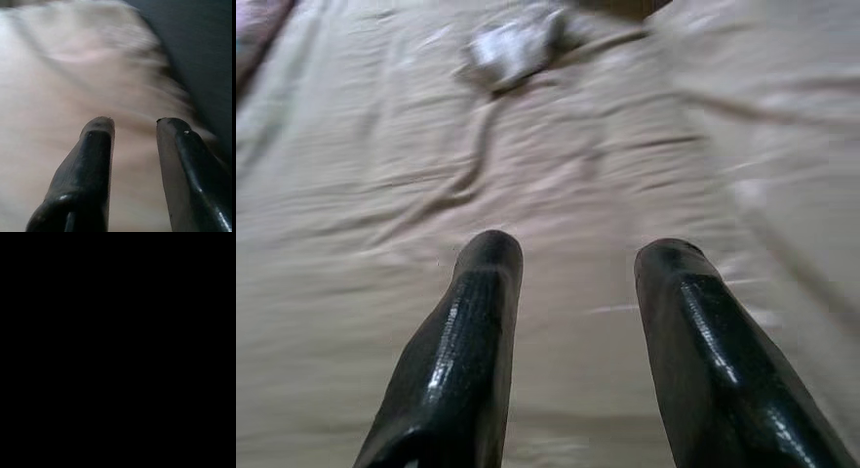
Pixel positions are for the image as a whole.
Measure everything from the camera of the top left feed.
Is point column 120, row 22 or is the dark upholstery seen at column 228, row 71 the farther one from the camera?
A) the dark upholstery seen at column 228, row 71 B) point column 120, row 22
B) point column 120, row 22
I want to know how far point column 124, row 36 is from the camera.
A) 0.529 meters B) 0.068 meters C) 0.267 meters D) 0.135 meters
C) 0.267 meters
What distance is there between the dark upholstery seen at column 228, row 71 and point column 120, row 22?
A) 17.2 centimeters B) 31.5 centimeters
A) 17.2 centimeters
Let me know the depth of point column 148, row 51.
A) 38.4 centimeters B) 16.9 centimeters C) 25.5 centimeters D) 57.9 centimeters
C) 25.5 centimeters
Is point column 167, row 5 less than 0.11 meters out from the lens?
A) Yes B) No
B) No
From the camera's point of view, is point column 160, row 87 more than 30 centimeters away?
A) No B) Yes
A) No
